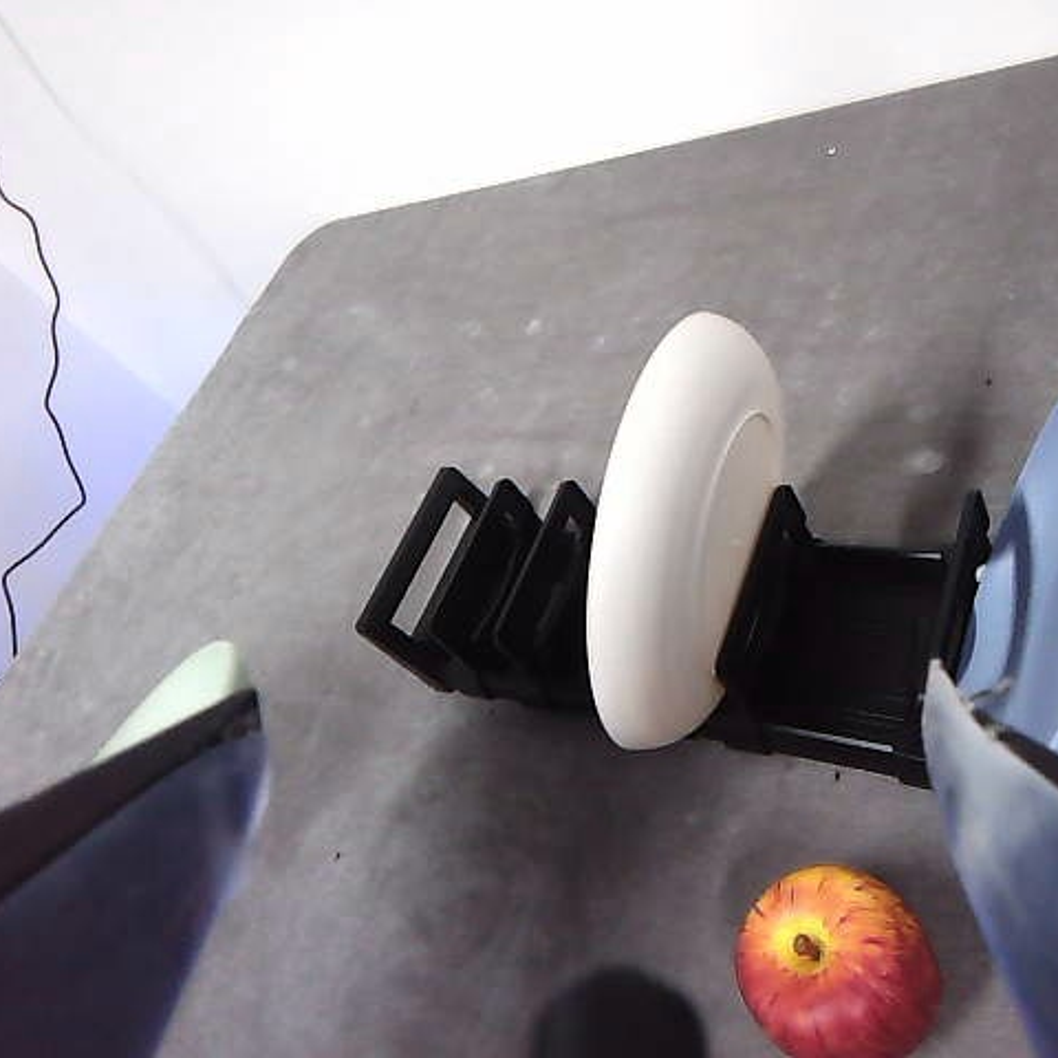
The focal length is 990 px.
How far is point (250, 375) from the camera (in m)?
1.00
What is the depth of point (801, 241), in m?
0.70
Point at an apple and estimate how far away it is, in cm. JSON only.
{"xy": [834, 959], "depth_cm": 36.3}
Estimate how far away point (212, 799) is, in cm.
11.2
